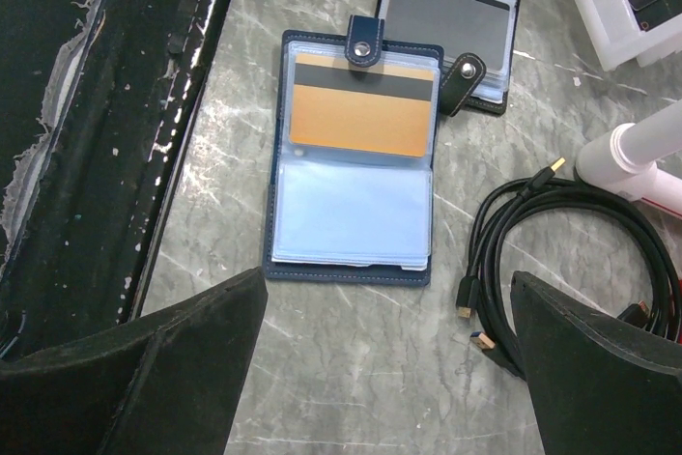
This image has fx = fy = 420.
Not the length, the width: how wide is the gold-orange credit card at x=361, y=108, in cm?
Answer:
5.0
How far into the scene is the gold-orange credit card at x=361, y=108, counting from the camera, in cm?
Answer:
26.1
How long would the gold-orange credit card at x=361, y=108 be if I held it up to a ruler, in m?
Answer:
0.087
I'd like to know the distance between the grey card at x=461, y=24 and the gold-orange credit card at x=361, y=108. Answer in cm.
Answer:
9.9
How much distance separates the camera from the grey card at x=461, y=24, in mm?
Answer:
290
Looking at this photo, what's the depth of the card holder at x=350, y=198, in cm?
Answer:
26.0
